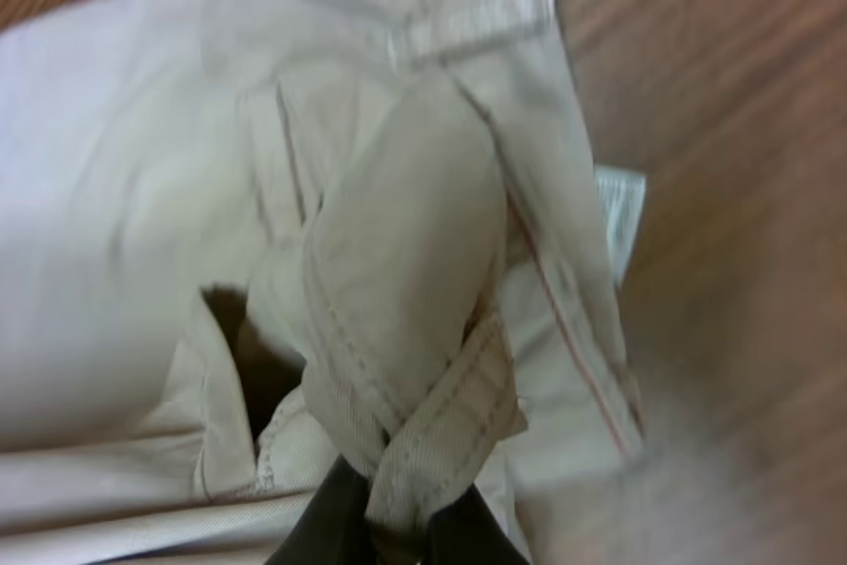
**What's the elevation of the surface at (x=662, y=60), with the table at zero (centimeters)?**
0.0

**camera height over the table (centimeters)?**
19.1

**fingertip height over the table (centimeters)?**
10.8

